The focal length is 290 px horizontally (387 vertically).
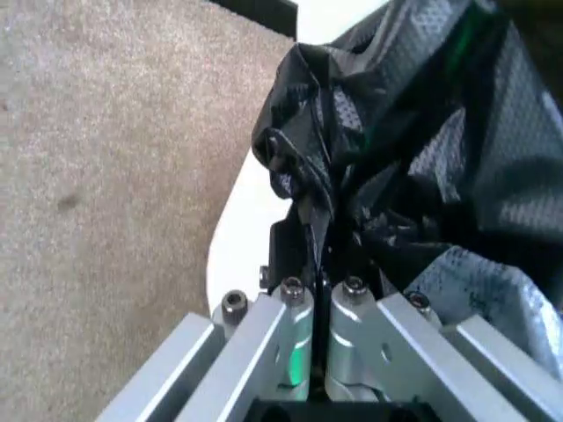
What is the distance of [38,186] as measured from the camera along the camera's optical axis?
0.286m

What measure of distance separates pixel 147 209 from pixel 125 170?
0.145 feet

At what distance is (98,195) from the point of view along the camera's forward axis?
31.1 centimetres

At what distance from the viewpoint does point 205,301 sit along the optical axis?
0.332 metres

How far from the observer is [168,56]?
410 millimetres

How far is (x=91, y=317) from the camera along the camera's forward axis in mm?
276

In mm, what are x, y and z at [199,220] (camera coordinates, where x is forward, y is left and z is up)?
(360, 101, -8)

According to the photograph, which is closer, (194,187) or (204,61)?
(194,187)

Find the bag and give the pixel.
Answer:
(413, 149)

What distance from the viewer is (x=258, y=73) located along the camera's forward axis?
1.608ft

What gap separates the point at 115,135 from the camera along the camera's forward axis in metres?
0.340

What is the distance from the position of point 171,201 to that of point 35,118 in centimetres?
15.4

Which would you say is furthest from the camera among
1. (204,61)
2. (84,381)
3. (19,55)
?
(204,61)

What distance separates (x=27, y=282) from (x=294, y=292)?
0.294m

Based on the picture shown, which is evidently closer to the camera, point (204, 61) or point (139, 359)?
point (139, 359)

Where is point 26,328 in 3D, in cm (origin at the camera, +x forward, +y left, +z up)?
(25.1, 22.5, -7.8)

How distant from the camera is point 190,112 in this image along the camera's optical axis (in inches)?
15.85

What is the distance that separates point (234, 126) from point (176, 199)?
0.132m
